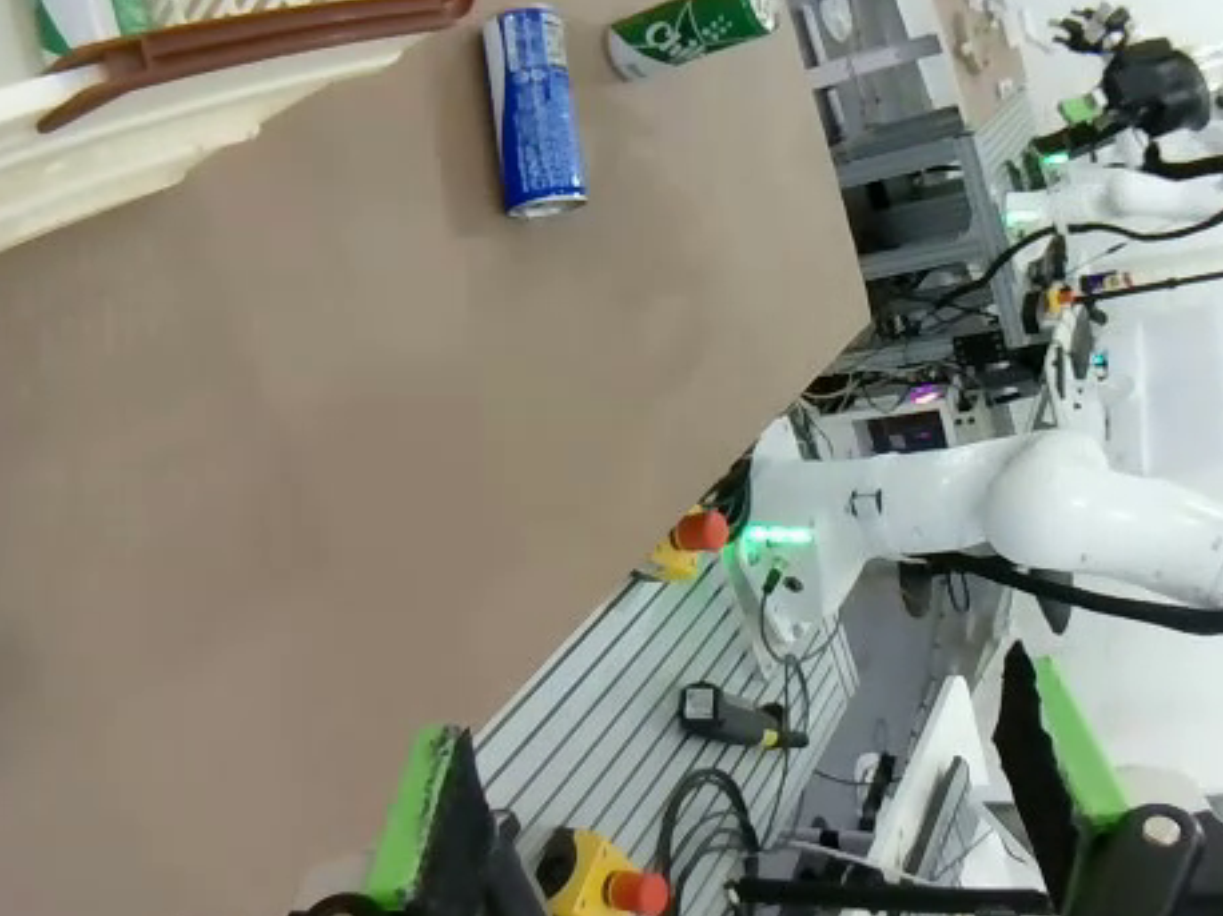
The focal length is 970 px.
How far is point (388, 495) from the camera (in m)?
0.511
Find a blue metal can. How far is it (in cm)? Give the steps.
Location: (540, 148)
Endpoints: (495, 117), (572, 106)
Size in pixels = sqrt((572 - 495)^2 + (117 - 106)^2) = 78 px
Physical size ≈ 4.9 cm
Depth = focal length * physical size / size in pixels = 970 * 4.9 / 78 = 60.9 cm
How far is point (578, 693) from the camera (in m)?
0.842
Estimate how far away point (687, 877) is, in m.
0.939
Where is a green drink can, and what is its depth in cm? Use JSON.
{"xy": [735, 12], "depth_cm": 66.4}
